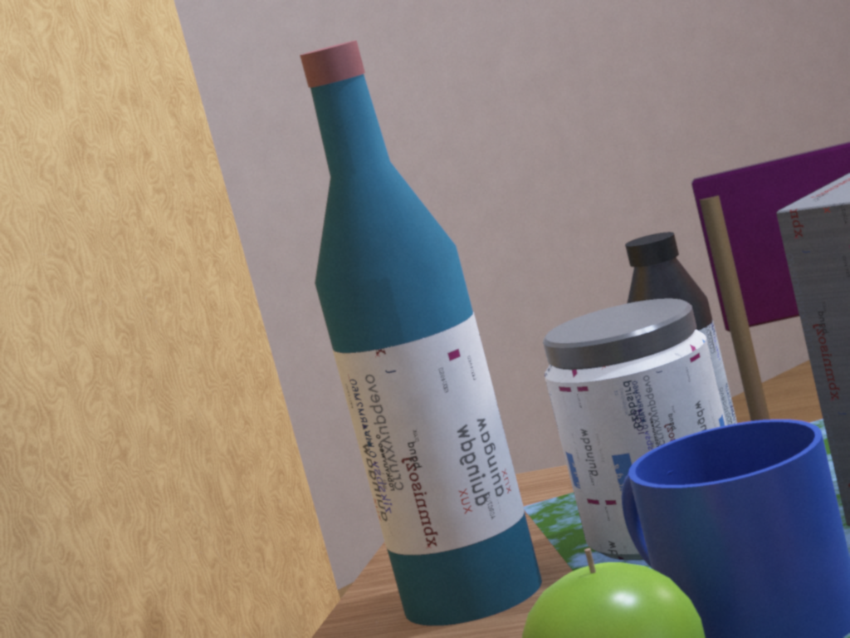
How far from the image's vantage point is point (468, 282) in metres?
4.291

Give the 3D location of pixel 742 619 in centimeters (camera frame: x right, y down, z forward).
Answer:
(13.8, 13.0, 81.5)

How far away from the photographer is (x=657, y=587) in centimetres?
76.5

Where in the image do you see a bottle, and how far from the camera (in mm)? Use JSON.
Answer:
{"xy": [413, 371], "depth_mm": 945}

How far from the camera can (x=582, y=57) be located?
4.499m

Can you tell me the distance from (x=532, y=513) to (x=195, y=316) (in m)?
0.238

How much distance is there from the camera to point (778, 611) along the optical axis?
2.665ft

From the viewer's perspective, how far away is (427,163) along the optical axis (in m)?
4.225

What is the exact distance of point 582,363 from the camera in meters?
0.975

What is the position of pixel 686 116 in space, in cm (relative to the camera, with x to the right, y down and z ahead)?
(65.7, -50.7, 470.3)

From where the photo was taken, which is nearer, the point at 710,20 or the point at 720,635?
the point at 720,635

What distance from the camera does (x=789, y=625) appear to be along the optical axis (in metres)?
0.814

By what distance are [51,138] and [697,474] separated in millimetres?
394

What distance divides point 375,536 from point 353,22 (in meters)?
1.128

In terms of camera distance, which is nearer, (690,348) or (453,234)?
(690,348)

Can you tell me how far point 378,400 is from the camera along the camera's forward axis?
95.3 cm

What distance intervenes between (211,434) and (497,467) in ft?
0.778

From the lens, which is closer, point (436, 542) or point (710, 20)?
point (436, 542)
